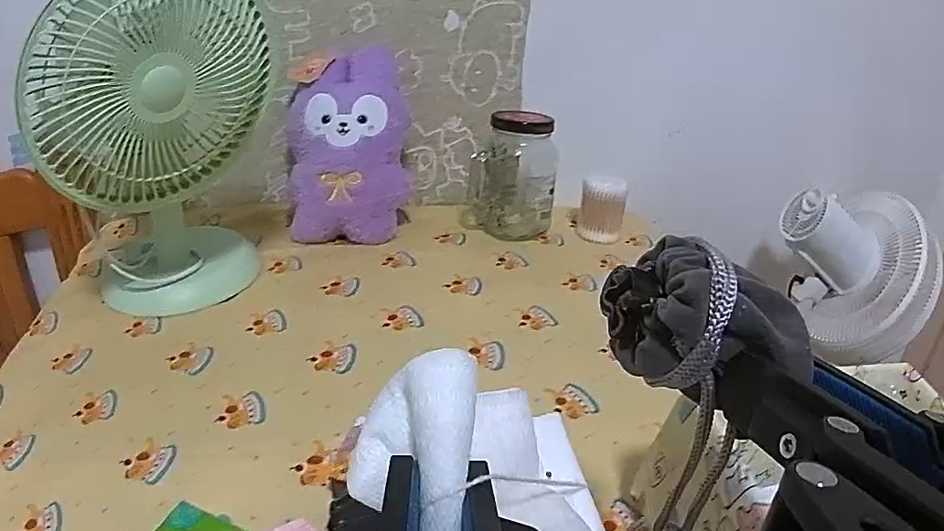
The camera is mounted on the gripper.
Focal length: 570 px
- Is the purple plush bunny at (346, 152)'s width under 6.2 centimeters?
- Nope.
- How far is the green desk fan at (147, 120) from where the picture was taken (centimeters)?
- Around 35.3 centimeters.
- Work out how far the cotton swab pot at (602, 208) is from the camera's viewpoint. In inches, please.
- Around 25.0 inches.
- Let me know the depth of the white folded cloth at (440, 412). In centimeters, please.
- Around 11.8 centimeters.
